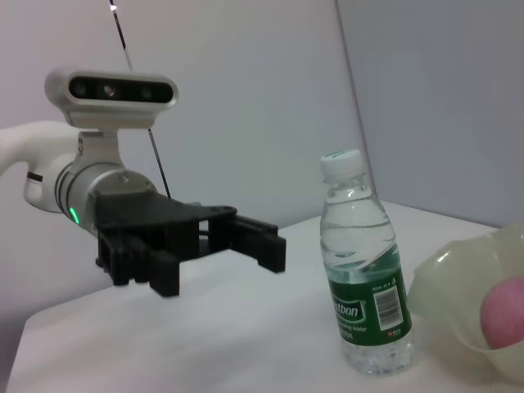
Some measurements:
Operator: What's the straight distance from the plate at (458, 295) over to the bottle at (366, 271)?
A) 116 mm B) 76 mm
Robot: A
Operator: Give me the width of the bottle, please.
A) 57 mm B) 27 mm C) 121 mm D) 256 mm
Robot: A
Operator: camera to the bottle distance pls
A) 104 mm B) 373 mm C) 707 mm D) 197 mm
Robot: B
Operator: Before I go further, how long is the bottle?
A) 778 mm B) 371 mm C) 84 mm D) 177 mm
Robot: D
